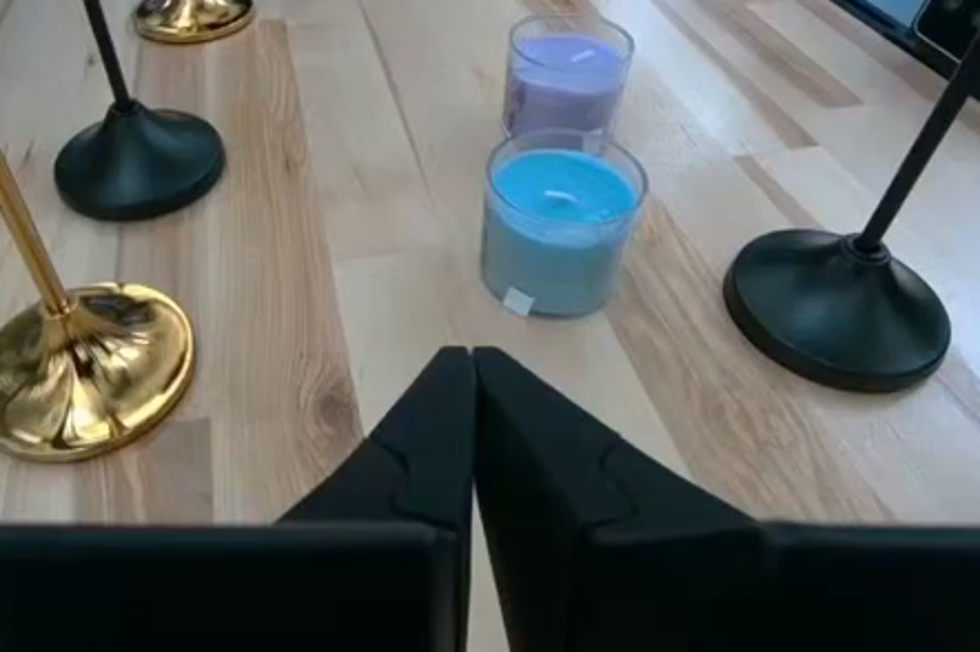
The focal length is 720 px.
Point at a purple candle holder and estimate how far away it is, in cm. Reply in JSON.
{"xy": [568, 52], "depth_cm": 31.1}
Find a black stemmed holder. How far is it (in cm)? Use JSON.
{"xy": [834, 307], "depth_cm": 23.5}
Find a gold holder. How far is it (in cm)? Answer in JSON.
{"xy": [80, 373], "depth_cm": 21.7}
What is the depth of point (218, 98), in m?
0.350
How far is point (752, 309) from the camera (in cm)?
23.9
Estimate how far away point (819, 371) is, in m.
0.228
